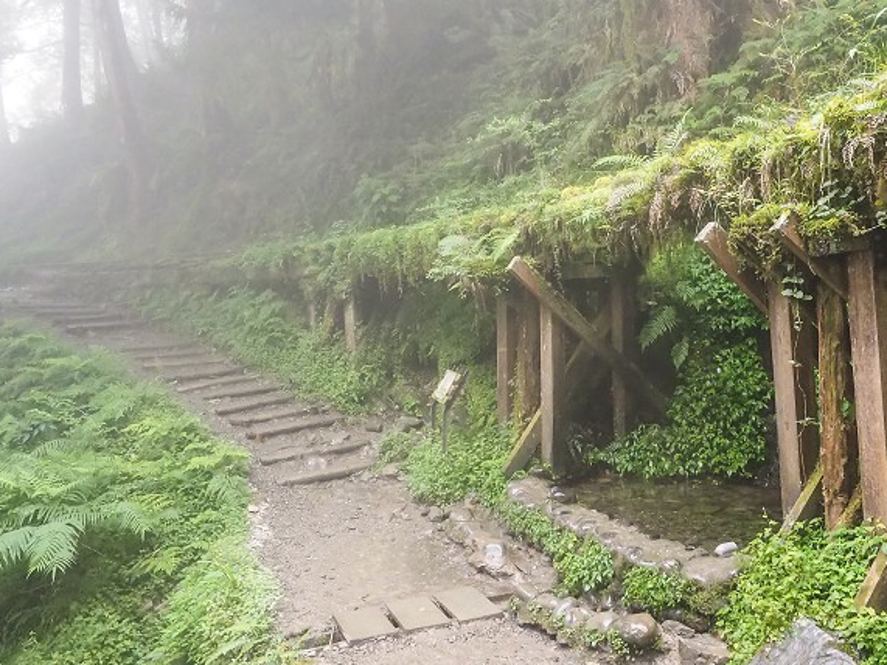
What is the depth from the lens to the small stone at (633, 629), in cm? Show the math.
Edge pixels: (612, 629), (660, 629)
Physical span across the view: about 33.6 cm
Span in pixels = 660 - 612 = 48 px
Focal length: about 740 px
Depth = focal length * physical span / span in pixels = 740 * 33.6 / 48 = 518.0 cm
